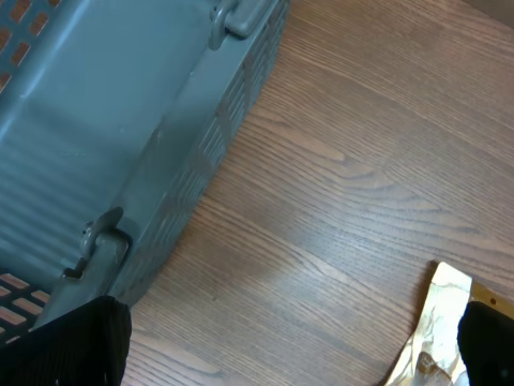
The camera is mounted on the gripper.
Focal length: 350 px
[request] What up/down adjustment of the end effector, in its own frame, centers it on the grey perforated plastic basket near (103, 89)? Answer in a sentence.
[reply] In the tool frame, the up-or-down offset from the tool line to the grey perforated plastic basket is 0.5cm up.
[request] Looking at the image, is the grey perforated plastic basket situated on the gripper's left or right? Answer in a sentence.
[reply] The lateral correction needed for the grey perforated plastic basket is to the left.
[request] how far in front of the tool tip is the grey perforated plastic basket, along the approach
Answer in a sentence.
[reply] The gripper's remaining advance to be level with the grey perforated plastic basket is 34.2cm.
